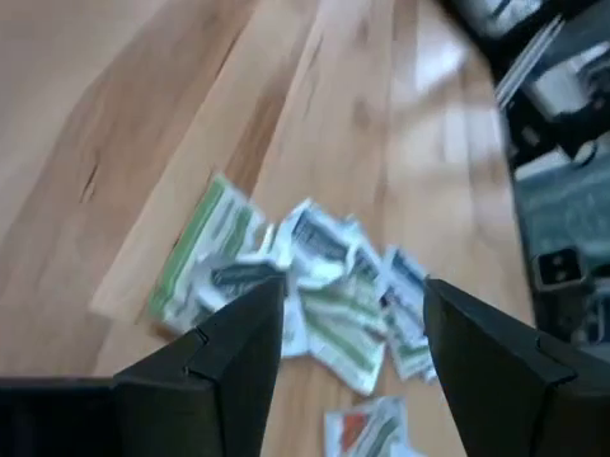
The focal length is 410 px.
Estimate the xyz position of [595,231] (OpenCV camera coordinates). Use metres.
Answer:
(1.423, 0.016, 1.952)

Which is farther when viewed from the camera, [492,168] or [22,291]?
[492,168]

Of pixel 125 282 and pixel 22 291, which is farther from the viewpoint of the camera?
pixel 125 282

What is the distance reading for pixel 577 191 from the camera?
6.930 ft

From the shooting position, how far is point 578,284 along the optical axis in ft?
1.268

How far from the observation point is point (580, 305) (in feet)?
1.257

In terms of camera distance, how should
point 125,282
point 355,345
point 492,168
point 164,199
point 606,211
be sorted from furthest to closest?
point 606,211 → point 492,168 → point 355,345 → point 164,199 → point 125,282

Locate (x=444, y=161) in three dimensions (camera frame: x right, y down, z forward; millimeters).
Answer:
(138, -66, 403)

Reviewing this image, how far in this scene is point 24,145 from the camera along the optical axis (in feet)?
0.516

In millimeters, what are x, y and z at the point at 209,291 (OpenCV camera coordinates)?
(-41, 27, 180)

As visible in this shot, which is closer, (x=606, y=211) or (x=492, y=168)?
(x=492, y=168)

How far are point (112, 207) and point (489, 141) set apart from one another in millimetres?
486

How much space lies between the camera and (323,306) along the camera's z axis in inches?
8.38

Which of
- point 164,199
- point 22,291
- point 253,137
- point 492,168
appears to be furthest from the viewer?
point 492,168

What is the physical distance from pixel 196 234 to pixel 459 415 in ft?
0.451

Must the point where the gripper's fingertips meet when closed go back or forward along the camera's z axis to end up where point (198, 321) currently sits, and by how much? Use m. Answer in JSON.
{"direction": "forward", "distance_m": 0.063}

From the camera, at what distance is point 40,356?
0.134 meters

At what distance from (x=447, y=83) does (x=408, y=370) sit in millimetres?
392

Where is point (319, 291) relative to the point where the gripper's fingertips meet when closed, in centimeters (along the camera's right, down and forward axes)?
(-0.6, 1.3, 10.7)

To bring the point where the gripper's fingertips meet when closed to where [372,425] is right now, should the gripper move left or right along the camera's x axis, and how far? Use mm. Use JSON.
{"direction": "right", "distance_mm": 21}

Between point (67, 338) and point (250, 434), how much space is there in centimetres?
9.6

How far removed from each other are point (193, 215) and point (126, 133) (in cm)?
4.7

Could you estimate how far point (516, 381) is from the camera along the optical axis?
0.211 ft

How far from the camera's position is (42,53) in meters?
0.177

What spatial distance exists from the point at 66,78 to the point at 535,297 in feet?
1.412

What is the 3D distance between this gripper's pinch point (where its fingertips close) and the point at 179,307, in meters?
0.090

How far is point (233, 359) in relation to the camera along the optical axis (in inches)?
2.54
